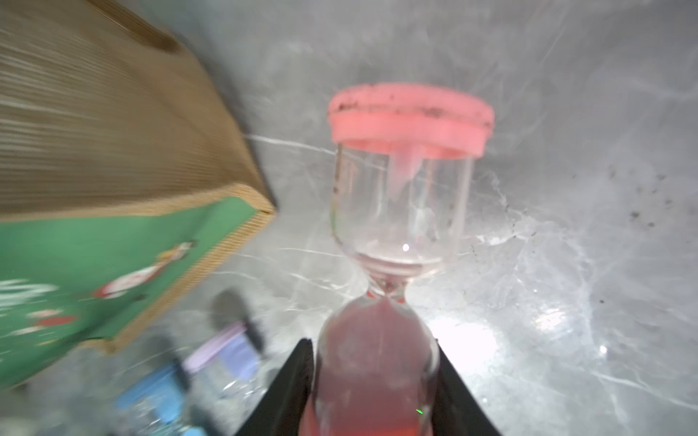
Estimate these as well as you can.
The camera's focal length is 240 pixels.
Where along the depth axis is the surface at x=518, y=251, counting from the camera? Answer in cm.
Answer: Looks like 15.3 centimeters.
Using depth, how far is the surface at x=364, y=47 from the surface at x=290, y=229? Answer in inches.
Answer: Around 5.3 inches, point to point.
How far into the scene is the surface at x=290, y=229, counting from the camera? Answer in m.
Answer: Close to 0.195 meters.
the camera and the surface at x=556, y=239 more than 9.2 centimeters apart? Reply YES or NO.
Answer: YES
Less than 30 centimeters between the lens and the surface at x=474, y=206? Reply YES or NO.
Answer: YES
